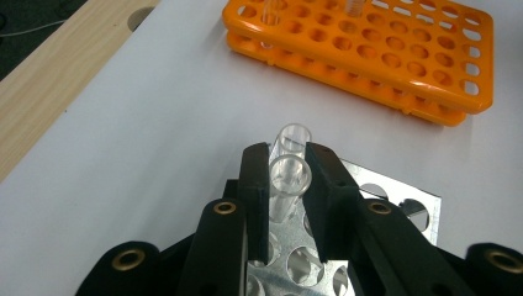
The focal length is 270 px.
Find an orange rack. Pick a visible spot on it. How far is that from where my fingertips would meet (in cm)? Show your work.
Where the fingertips would meet: at (284, 165), depth ≈ 11.4 cm
Orange rack: at (406, 54), depth ≈ 23.3 cm
Forward = object depth − fingertip depth = 23.3 − 11.4 = 11.9 cm
Right of the fingertips ≈ 11.7 cm
Down from the fingertips ≈ -8.9 cm
Total distance = √(forward² + right² + down²) = √(11.9² + 11.7² + (-8.9)²) = 18.9 cm
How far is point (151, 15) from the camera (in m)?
0.30
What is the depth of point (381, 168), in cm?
23.9
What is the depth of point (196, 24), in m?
0.30
